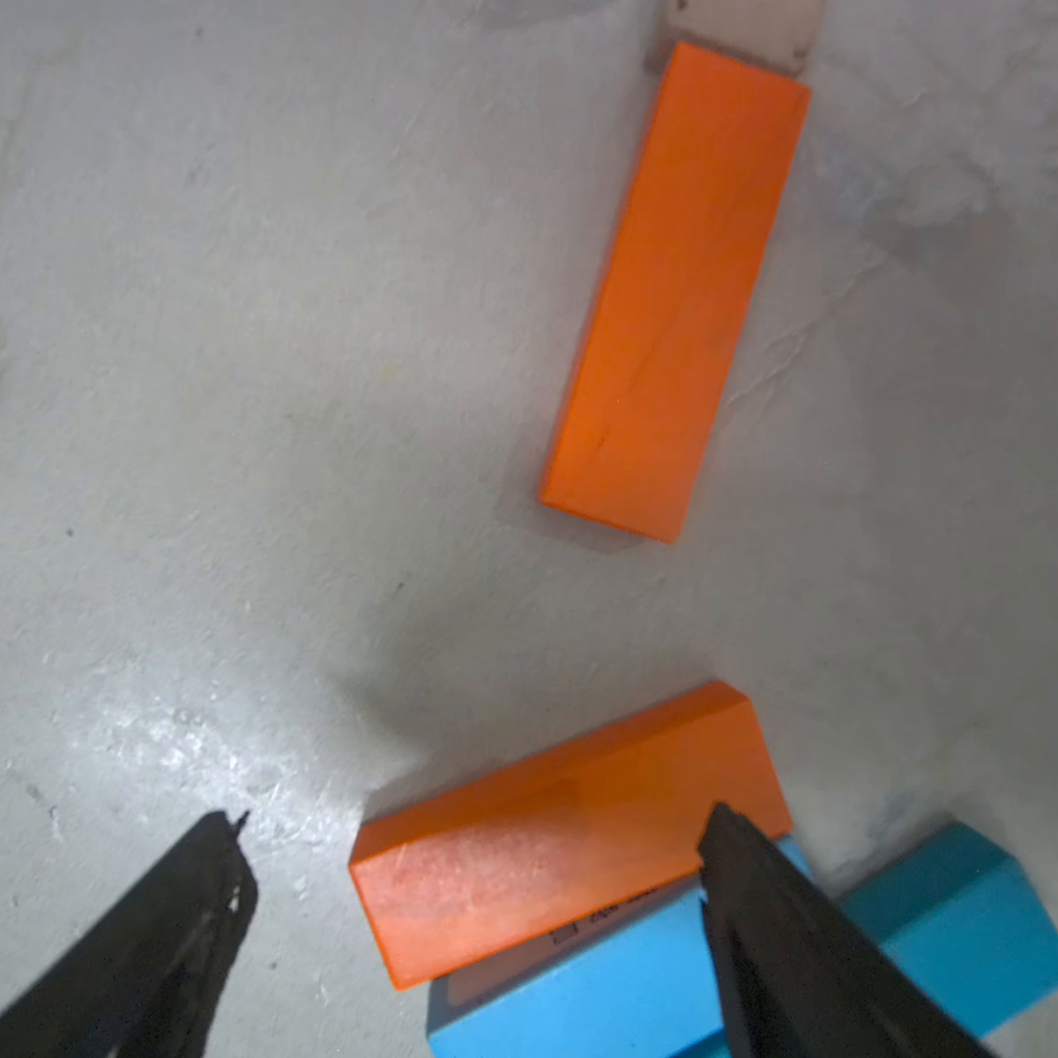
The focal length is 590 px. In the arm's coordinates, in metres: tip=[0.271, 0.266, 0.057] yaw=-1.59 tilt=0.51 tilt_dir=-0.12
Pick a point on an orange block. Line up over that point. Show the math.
Orange block: at (567, 831)
Going straight down, the gripper lands at: (467, 777)
Offset right in the image ≈ 0.021 m
Offset up in the image ≈ -0.008 m
Image right, in the arm's axes = (cos(yaw), sin(yaw)) = (cos(-1.59), sin(-1.59)) = (-0.019, -1.000)
Image up, in the arm's axes = (-sin(yaw), cos(yaw)) = (1.000, -0.019)
Move = offset right · image right + offset up · image up = 0.021 · (-0.019, -1.000) + (-0.008) · (1.000, -0.019) = (-0.008, -0.021) m
New position = tip + move = (0.271, 0.266) + (-0.008, -0.021) = (0.263, 0.245) m
Distance to move = √((-0.008)² + (-0.021)²) = 0.022 m
Lined up already (within 0.02 m)? 0.022 ≥ 0.02, so no
